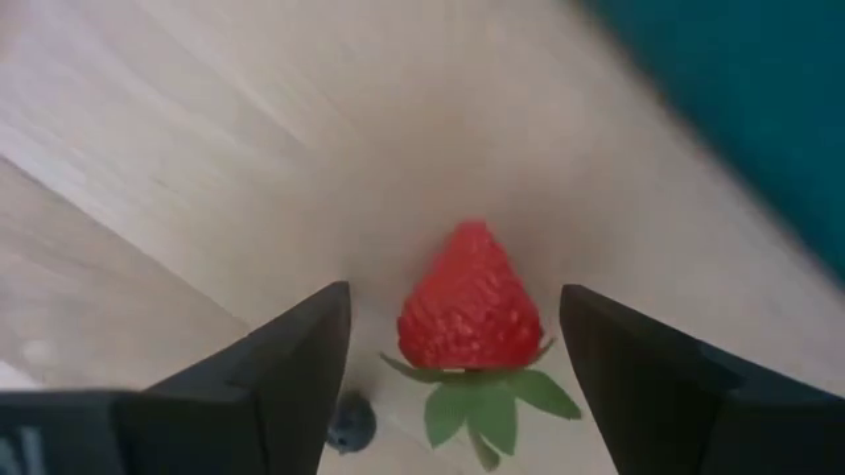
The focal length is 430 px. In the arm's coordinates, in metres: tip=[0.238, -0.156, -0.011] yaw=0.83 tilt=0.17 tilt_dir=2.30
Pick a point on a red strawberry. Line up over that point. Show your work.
Red strawberry: pixel (470, 329)
Going straight down, the gripper lands at: (461, 310)
Error right in the image ~ 0.000 m
Error up in the image ~ 0.001 m
Image right, in the arm's axes = (cos(yaw), sin(yaw)) = (cos(0.83), sin(0.83)) = (0.675, 0.738)
Image up, in the arm's axes = (-sin(yaw), cos(yaw)) = (-0.738, 0.675)
Move = error right * image right + error up * image up = 0.000 * (0.675, 0.738) + 0.001 * (-0.738, 0.675) = (-0.001, 0.001) m
Target = tip + move = (0.238, -0.156) + (-0.001, 0.001) = (0.237, -0.155) m
Length of the move = sqrt((-0.001)**2 + 0.001**2) = 0.001 m
Lined up to begin with (within 0.02 m)? 0.001 < 0.02, so yes
